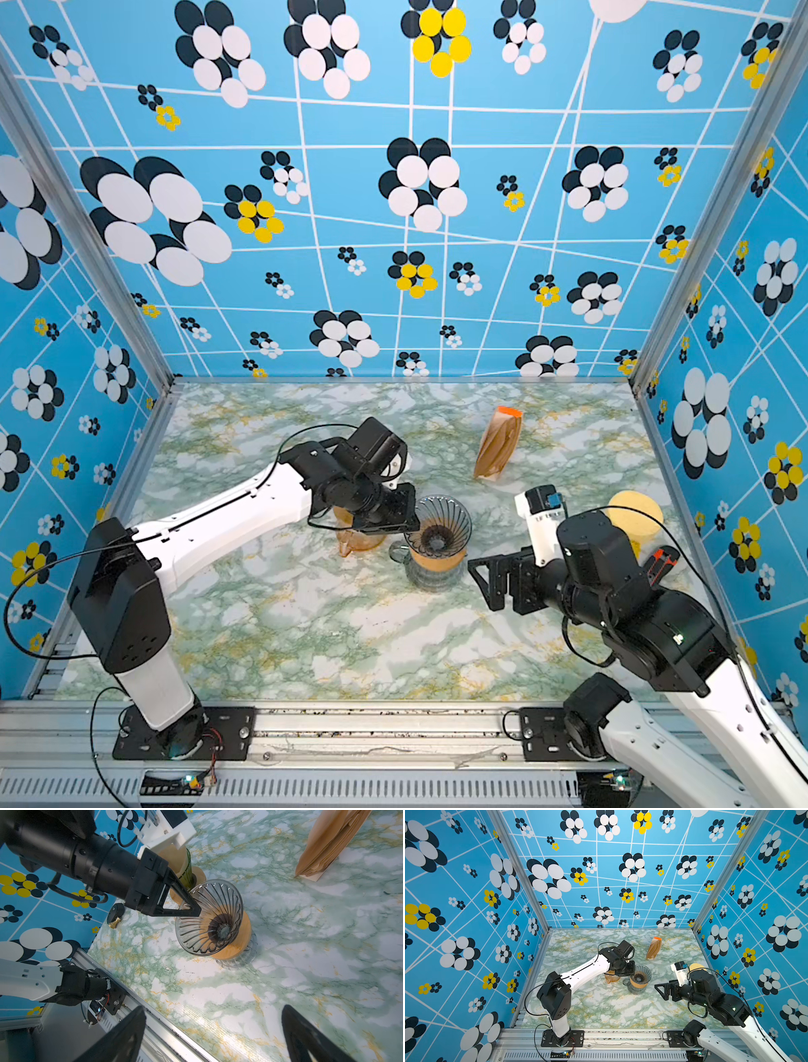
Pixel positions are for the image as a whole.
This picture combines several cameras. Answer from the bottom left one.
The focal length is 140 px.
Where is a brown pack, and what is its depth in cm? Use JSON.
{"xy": [327, 843], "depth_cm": 26.8}
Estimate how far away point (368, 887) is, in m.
0.280
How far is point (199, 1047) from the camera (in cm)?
30.7
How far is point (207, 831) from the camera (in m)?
0.546
